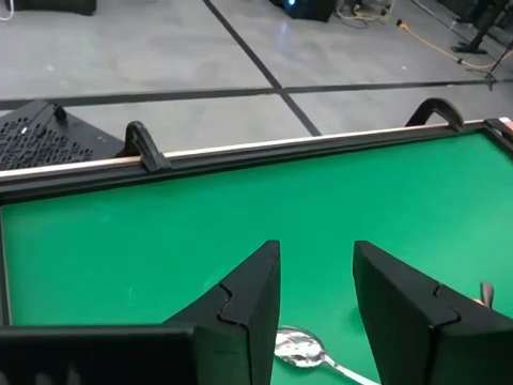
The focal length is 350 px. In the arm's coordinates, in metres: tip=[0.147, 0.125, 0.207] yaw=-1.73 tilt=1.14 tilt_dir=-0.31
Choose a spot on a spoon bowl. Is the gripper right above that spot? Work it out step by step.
Spoon bowl: at (300, 348)
Going straight down, the gripper lands: below the image
Gap right in the image ≈ 0.072 m
Gap up in the image ≈ 0.052 m
Image right, in the arm's axes = (cos(yaw), sin(yaw)) = (cos(-1.73), sin(-1.73)) = (-0.159, -0.987)
Image up, in the arm's axes = (-sin(yaw), cos(yaw)) = (0.987, -0.159)
Move = gap right × image right + gap up × image up = 0.072 × (-0.159, -0.987) + 0.052 × (0.987, -0.159) = (0.040, -0.079) m
Target = tip + move = (0.147, 0.125) + (0.040, -0.079) = (0.187, 0.046) m
Distance to move = √(0.040² + (-0.079)²) = 0.089 m
Lined up (within 0.02 m)? 0.089 ≥ 0.02, so no
